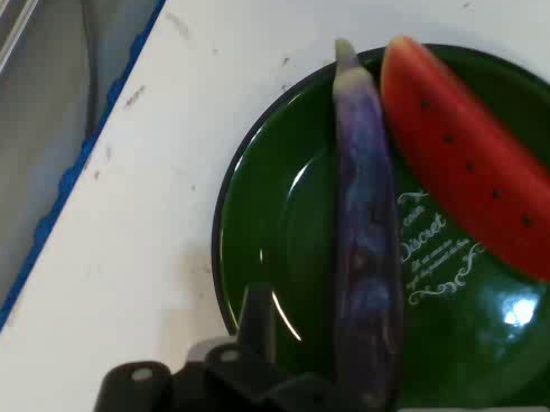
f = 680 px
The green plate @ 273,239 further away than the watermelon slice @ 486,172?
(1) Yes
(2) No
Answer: (1)
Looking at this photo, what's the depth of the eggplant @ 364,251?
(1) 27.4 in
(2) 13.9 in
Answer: (2)
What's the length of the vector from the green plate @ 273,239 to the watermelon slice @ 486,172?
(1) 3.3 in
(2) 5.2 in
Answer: (2)
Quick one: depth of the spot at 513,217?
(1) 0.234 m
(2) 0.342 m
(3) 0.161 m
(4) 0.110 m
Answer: (2)
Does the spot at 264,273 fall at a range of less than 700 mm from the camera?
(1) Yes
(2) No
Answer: (1)
